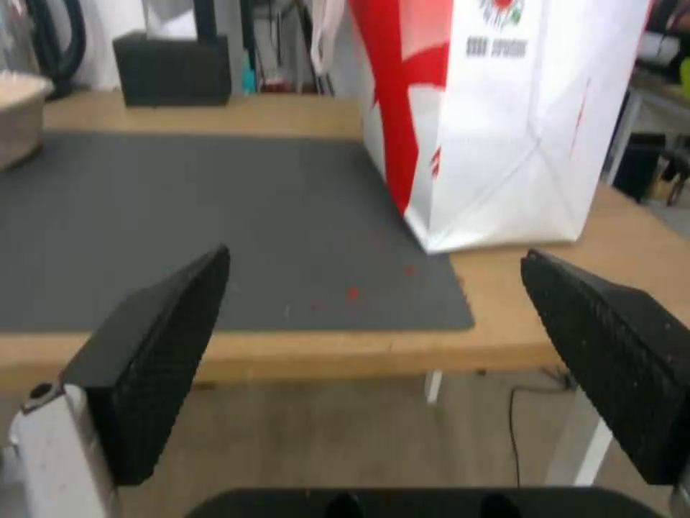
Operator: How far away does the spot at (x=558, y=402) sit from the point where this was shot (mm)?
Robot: 1151
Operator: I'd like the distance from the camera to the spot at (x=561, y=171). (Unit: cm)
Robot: 31.8
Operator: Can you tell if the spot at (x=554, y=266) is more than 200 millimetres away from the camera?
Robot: No.
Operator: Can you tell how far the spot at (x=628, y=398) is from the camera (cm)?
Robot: 7.7
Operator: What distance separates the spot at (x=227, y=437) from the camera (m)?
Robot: 1.012
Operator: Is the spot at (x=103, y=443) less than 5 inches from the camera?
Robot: Yes.
